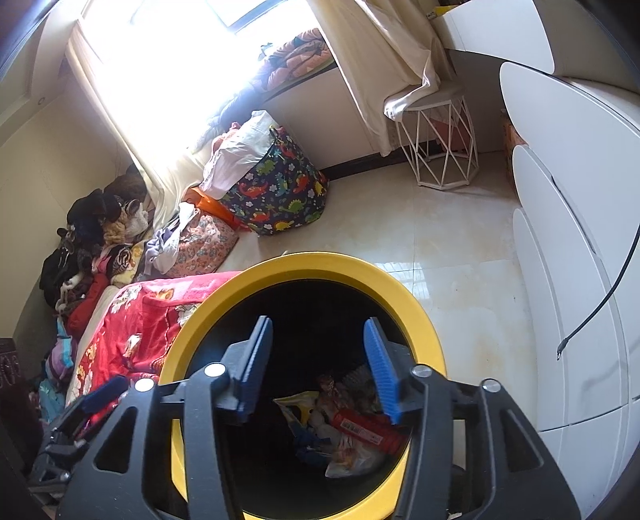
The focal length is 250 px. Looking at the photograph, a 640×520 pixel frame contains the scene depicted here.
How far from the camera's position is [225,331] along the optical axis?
264 mm

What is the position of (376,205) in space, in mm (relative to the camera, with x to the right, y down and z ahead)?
(282, -277, 1151)

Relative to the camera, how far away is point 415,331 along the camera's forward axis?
157mm

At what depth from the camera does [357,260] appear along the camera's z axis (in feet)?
0.71

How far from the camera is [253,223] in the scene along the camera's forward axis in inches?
52.42

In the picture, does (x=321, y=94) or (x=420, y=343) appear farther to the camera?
(x=321, y=94)

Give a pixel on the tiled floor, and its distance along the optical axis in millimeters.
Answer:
(460, 248), 764 millimeters

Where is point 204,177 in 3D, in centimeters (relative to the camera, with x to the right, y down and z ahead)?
(-61.1, -45.5, 116.0)

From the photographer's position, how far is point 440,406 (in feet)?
0.18

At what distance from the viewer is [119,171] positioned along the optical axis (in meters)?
1.69

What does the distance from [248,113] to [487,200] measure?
1.30 meters

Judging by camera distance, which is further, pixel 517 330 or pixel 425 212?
pixel 425 212

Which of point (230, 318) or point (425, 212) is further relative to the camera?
point (425, 212)

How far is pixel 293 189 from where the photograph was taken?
1178 millimetres

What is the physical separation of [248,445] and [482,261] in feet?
2.66

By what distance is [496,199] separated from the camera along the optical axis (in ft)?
2.60

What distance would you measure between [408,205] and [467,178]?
0.31 metres

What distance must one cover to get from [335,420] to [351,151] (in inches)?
53.19
